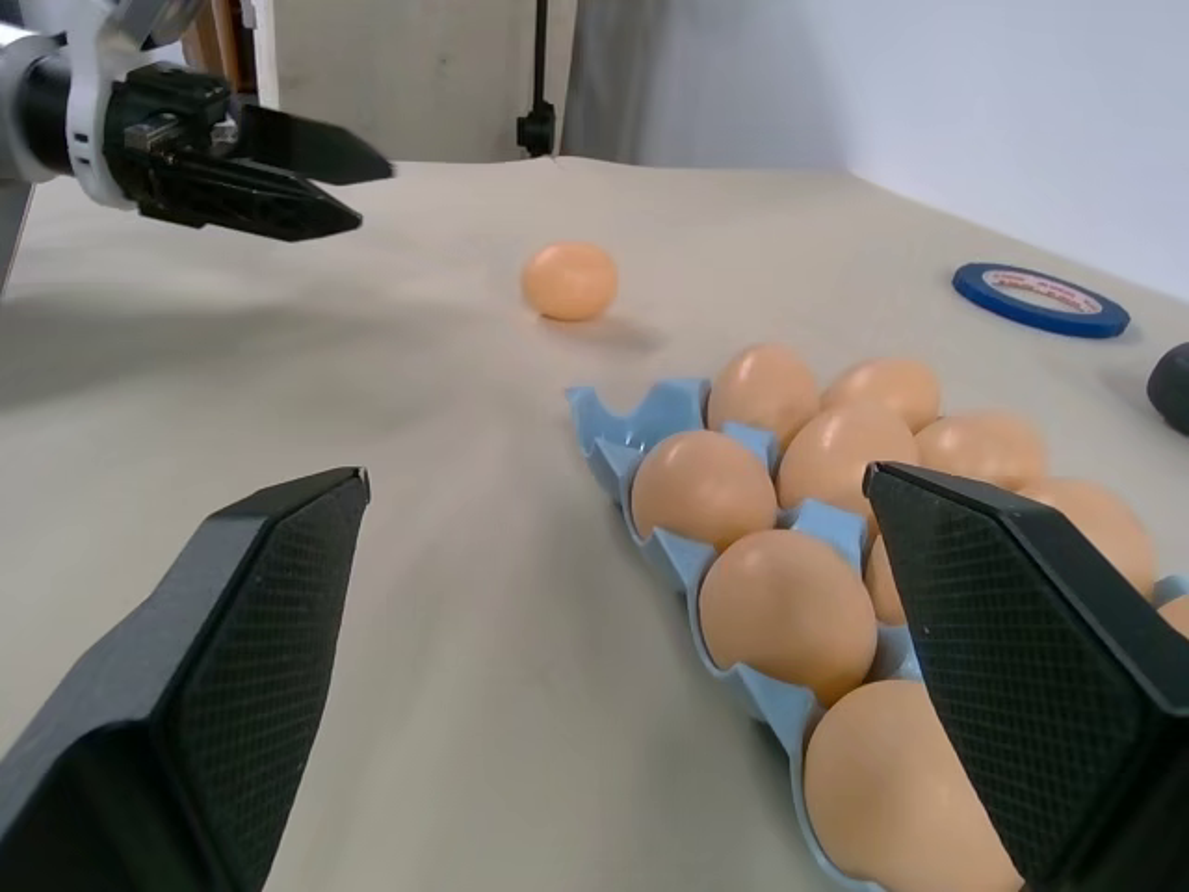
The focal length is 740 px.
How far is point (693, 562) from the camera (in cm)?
19.2
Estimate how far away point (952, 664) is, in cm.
8.2
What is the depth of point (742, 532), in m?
0.206
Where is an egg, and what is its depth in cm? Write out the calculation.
Location: (786, 612)
Opposite edges: (705, 580), (875, 640)
Size in pixels = √((875 - 705)² + (640 - 580)²) = 180 px
Actual size ≈ 4.2 cm
Distance = focal length × actual size / size in pixels = 740 × 4.2 / 180 = 17.3 cm
